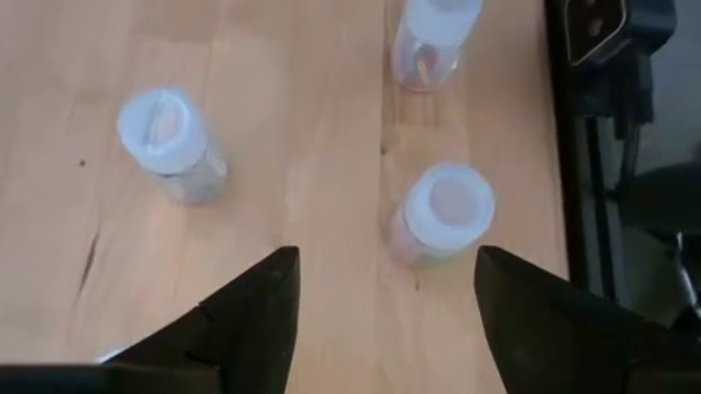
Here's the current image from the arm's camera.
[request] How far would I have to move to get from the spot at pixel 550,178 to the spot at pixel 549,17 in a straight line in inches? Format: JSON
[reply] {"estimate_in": 4}
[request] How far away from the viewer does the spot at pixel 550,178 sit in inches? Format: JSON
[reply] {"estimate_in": 10}
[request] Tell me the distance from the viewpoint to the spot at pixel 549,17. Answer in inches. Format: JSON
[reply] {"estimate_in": 11}
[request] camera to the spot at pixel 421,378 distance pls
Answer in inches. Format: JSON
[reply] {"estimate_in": 9}
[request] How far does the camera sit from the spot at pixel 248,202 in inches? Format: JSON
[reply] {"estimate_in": 9}
